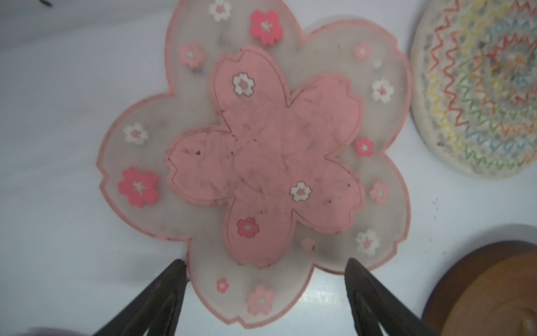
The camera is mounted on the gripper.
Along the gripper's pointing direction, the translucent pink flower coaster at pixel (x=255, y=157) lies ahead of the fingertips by 2.3 centimeters.
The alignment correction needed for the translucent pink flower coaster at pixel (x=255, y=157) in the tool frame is 0.4 centimeters to the left and 4.8 centimeters up.
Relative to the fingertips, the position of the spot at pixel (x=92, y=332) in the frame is lower.
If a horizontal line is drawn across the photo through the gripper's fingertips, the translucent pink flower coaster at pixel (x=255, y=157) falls above it.
